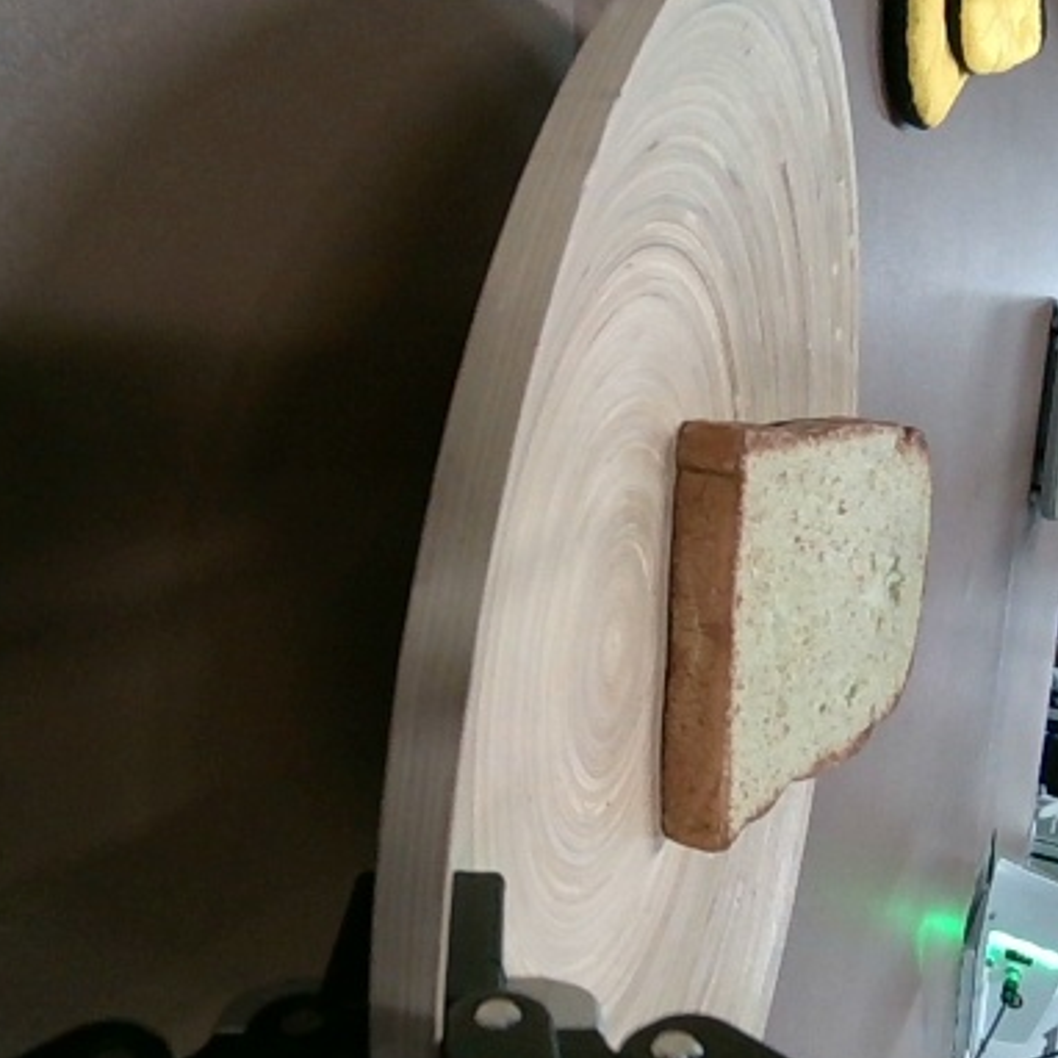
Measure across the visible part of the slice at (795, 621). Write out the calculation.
True size ≈ 10.9 cm
Endpoints: (786, 789), (807, 419)
Size in the image = sqrt((807 - 786)^2 + (789 - 419)^2) = 371 px
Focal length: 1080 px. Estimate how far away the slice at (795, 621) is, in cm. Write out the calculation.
Depth = focal length * true size / size in the image = 1080 * 10.9 / 371 = 31.7 cm
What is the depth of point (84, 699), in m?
0.15
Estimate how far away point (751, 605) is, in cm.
28.0
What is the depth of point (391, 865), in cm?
12.3
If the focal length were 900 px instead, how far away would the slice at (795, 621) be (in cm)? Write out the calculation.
Depth = focal length * true size / size in the image = 900 * 10.9 / 371 = 26.4 cm
